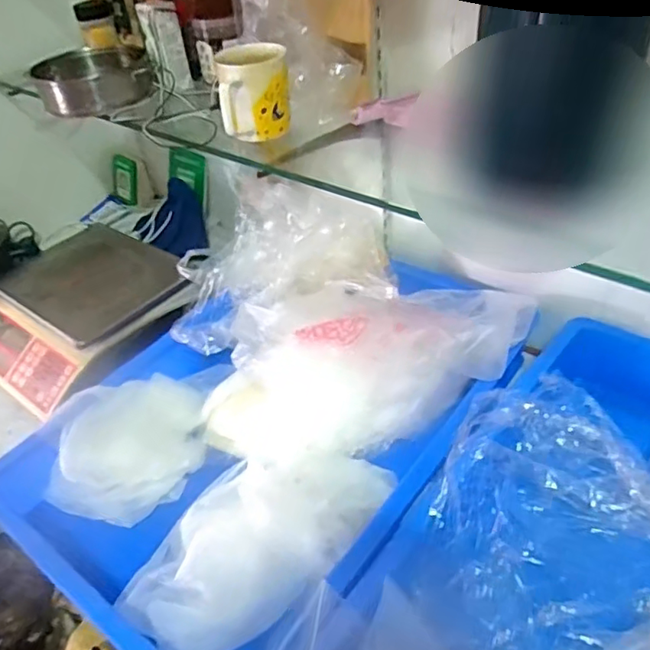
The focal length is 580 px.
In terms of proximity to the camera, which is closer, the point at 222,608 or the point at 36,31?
the point at 222,608

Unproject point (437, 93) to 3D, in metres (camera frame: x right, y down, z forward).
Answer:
(0.147, -0.304, 0.763)

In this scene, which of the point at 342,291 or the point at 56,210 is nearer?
the point at 342,291

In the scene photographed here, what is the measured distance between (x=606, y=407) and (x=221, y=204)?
82.3 cm

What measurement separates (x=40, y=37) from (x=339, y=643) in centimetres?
124.5

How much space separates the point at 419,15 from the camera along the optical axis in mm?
707

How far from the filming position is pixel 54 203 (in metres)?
1.316

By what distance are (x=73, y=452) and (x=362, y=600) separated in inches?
15.03

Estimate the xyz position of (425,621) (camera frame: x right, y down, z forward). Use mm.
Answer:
(88, 261, 510)

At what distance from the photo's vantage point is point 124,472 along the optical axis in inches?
27.19

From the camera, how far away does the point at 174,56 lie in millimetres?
853

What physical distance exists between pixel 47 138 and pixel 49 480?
86.1 centimetres

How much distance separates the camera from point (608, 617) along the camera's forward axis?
1.689 feet

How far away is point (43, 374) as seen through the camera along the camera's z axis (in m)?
0.822

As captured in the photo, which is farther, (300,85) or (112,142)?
(112,142)

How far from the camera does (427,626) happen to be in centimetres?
50.9

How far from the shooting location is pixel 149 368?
2.574 ft

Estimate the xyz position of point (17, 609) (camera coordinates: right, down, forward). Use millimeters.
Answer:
(-631, 584, 1192)

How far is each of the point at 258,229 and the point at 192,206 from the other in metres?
0.296

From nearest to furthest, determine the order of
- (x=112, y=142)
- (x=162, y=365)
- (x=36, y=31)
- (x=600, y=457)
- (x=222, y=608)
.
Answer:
1. (x=222, y=608)
2. (x=600, y=457)
3. (x=162, y=365)
4. (x=36, y=31)
5. (x=112, y=142)

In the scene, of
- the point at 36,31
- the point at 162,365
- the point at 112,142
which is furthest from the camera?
the point at 112,142

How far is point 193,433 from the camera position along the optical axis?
2.447 ft

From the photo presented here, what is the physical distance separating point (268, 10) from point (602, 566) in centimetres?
70.2
